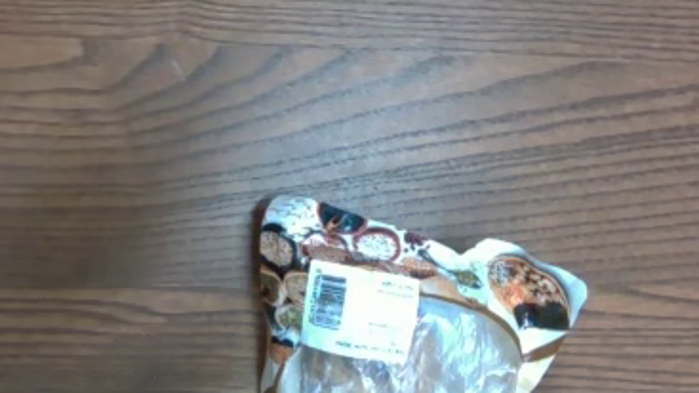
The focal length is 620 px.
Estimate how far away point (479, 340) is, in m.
0.274
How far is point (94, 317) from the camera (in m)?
0.306
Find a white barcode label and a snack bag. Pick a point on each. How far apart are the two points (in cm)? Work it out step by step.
White barcode label: at (360, 308), depth ≈ 27.1 cm
Snack bag: at (419, 327), depth ≈ 27.1 cm
Gap across the image ≈ 2.7 cm
Depth gap = 27.1 − 27.1 = 0.0 cm
Distance = √(gap across the image² + depth gap²) = √(2.7² + 0.0²) = 2.7 cm
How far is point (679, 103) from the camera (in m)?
0.332
